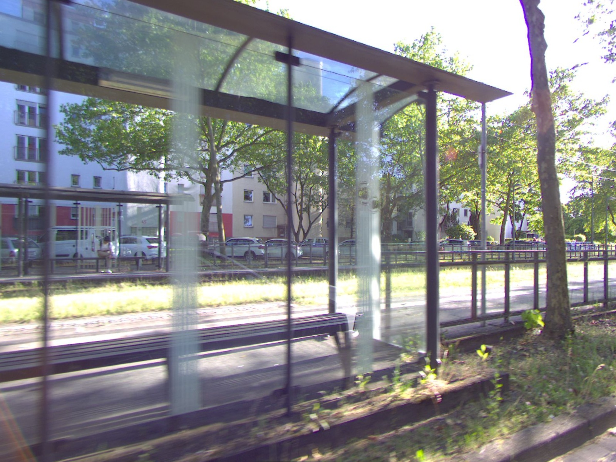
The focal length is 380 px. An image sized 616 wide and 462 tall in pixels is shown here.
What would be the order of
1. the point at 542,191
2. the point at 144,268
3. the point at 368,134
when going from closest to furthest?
the point at 368,134, the point at 542,191, the point at 144,268

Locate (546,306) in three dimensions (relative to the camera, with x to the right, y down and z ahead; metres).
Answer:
(2.99, 0.92, 4.83)

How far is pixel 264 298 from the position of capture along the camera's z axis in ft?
28.4

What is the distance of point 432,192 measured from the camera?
314 cm

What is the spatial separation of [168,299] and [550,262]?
266 inches

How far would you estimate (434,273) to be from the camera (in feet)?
10.1

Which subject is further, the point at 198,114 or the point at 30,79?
the point at 198,114

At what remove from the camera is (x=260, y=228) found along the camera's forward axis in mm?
44359

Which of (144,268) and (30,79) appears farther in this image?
(144,268)

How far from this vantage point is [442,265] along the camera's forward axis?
4.50 meters

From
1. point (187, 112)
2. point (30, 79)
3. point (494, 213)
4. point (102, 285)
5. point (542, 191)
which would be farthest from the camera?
point (494, 213)

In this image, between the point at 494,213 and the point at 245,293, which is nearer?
the point at 245,293

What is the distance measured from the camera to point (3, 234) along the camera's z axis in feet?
5.64

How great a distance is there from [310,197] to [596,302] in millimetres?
30765

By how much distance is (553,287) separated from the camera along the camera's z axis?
4.75 m

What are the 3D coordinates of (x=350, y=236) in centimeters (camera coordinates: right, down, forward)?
(30, 4, 271)

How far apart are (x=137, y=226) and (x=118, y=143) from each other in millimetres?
13640

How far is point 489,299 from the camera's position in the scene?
268 inches

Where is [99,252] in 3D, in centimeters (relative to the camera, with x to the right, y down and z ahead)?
(-674, 68, 1210)

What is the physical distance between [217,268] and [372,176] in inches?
440

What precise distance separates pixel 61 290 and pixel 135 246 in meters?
12.3

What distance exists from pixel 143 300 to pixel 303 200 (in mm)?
36067

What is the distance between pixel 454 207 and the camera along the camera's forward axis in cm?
7012
